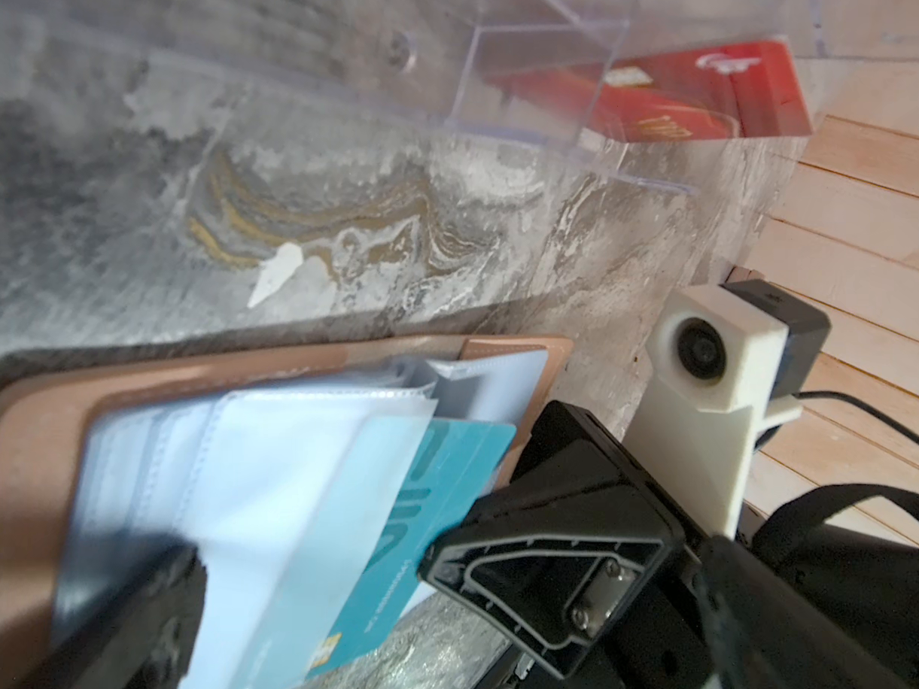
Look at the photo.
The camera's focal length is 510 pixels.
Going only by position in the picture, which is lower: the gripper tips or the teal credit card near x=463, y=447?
the gripper tips
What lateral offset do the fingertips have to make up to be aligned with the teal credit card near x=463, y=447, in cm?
right by 0.6
